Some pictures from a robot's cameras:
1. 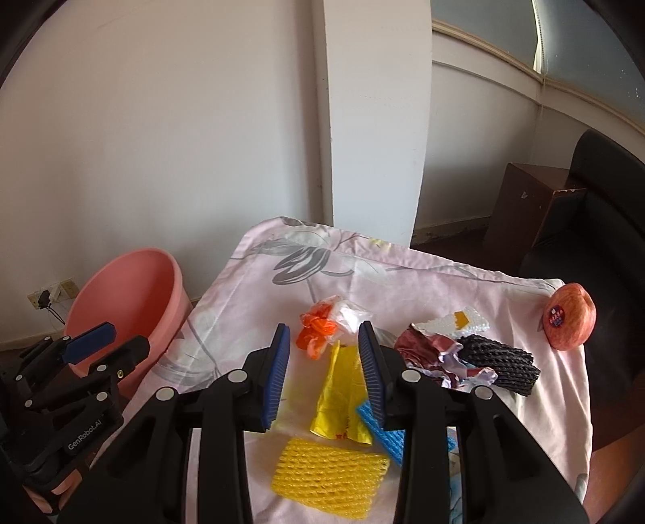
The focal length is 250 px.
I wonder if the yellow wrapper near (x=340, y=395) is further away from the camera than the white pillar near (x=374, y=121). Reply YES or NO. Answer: NO.
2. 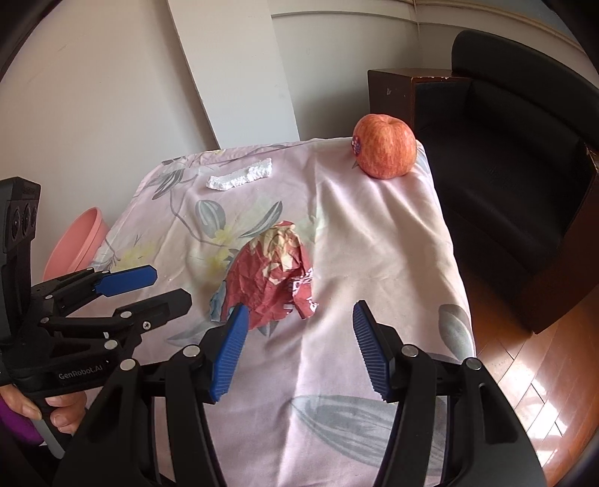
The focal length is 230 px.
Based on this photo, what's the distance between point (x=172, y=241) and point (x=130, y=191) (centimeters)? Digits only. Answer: 63
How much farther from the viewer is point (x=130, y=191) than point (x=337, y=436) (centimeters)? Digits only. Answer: 55
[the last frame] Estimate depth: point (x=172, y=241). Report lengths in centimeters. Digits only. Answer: 26
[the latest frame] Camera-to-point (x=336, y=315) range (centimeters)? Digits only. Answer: 17
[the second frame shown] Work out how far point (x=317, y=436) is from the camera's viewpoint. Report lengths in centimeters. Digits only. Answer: 11
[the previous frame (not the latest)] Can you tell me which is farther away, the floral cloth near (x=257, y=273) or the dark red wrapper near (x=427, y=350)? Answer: floral cloth
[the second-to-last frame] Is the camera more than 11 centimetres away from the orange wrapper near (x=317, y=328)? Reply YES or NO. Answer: YES.
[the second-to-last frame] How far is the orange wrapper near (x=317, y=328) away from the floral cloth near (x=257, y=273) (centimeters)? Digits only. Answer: 14
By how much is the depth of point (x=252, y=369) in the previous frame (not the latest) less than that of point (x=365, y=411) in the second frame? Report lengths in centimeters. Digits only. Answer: 3
